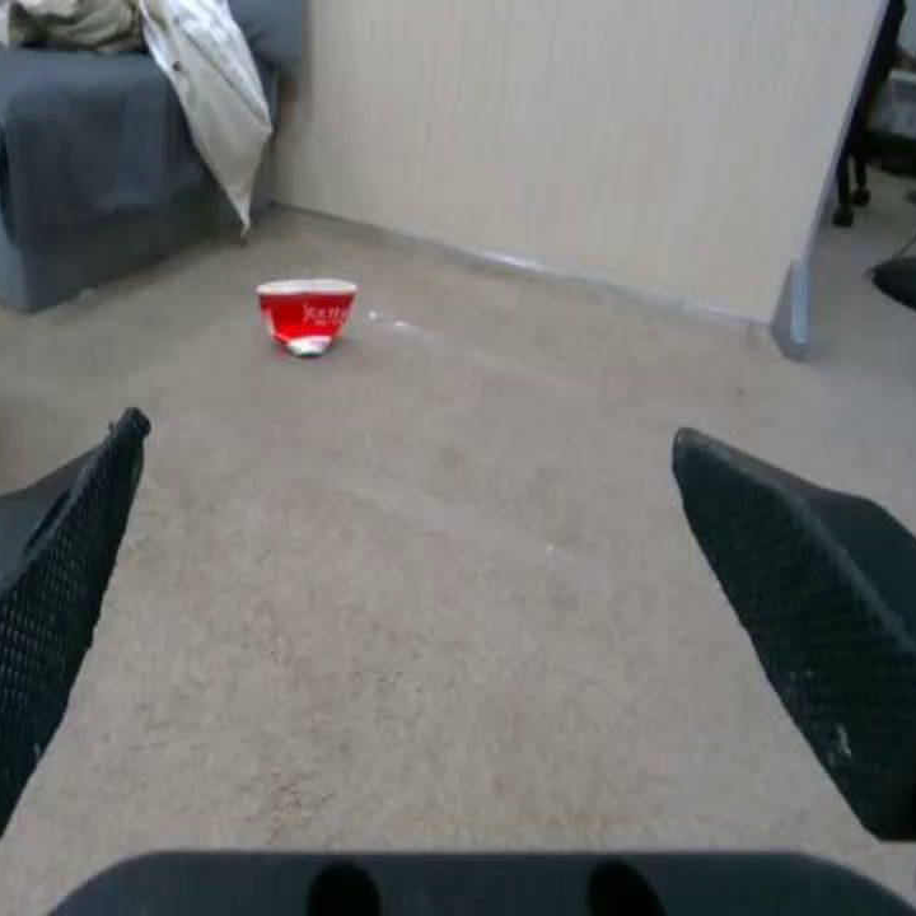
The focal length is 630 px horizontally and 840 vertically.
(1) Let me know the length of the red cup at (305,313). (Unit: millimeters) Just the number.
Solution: 136
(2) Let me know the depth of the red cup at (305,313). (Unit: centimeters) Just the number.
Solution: 101
